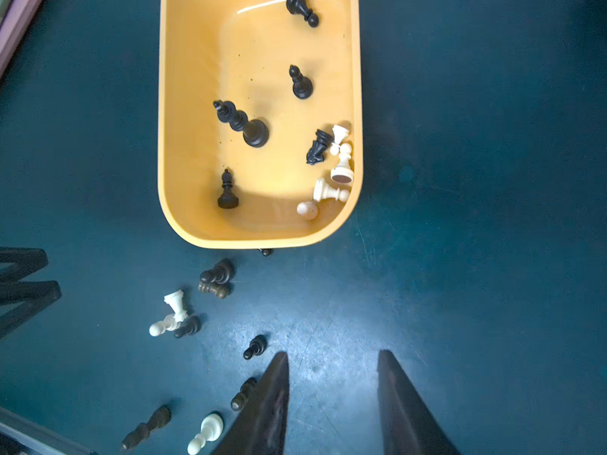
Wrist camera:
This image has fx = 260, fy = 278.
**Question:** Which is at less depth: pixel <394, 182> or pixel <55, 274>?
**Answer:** That would be pixel <394, 182>.

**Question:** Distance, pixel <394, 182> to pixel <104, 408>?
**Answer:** Close to 39.4 cm.

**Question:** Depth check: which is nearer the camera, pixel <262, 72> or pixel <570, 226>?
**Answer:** The nearer one is pixel <570, 226>.

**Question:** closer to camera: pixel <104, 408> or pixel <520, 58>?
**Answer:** It's pixel <520, 58>.

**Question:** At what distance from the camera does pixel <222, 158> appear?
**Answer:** Maybe 27.5 cm.

